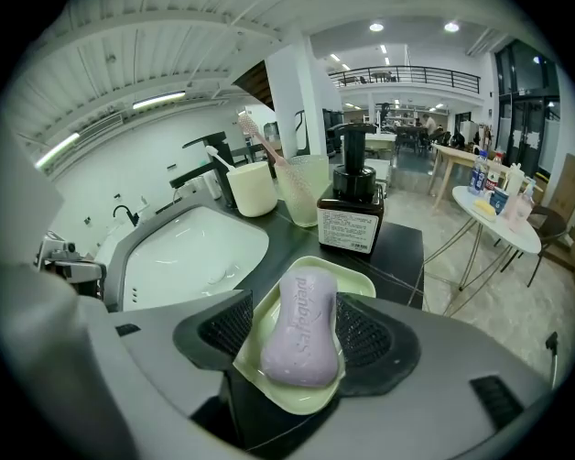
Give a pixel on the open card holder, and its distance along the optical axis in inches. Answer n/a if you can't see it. n/a
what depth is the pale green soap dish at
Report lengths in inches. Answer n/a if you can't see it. 5 in
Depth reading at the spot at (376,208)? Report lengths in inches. 5 in
